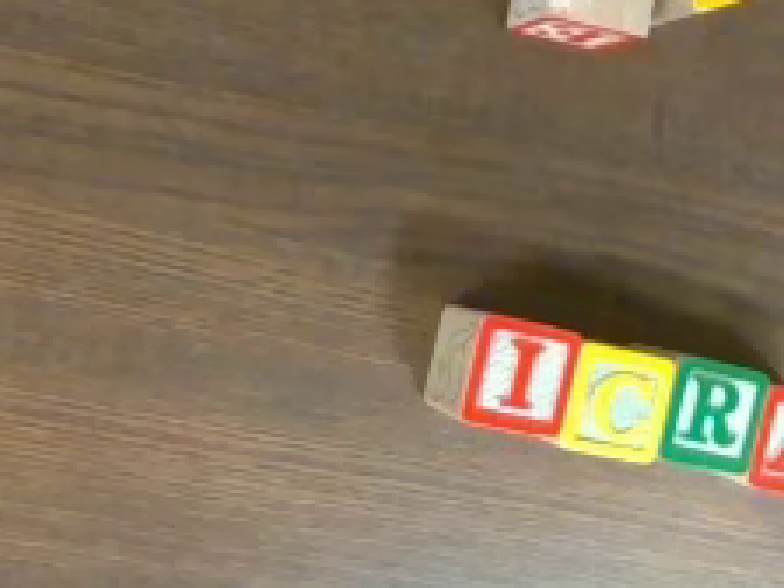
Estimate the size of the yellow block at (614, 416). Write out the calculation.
Real size ≈ 2.9 cm
Opposite edges: (606, 455), (629, 353)
Apparent size = √((629 - 606)² + (455 - 353)²) = 105 px
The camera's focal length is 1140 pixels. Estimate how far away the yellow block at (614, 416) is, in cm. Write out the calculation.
Depth = focal length × real size / apparent size = 1140 × 2.9 / 105 = 31.5 cm
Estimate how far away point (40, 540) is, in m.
0.31
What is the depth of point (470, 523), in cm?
33.9
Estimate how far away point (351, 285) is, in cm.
32.4
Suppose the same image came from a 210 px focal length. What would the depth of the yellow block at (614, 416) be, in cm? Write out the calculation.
Depth = focal length × real size / apparent size = 210 × 2.9 / 105 = 5.8 cm
